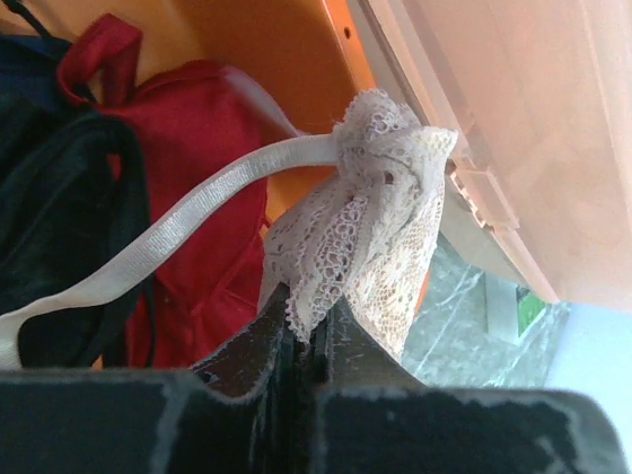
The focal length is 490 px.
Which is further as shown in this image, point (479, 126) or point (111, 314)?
point (479, 126)

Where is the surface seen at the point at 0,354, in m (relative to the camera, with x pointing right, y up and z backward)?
(-0.112, -0.042, -0.177)

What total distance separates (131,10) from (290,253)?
209mm

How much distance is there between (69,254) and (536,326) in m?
0.736

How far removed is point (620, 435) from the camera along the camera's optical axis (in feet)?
2.570

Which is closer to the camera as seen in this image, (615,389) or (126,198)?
(126,198)

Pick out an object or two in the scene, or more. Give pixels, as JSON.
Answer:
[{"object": "lace bra", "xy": [372, 222]}]

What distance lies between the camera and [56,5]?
0.794 ft

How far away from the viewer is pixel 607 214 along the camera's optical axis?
0.312m

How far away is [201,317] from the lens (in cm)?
30.1

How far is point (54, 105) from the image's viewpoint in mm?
215

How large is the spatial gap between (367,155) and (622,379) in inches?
35.17

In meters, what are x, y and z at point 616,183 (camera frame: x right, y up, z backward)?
(0.179, 0.032, -0.281)

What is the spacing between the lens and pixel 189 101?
0.250 meters

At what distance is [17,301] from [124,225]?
4.7 cm

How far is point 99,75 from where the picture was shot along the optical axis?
0.253 meters

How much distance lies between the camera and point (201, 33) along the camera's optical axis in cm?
28.3
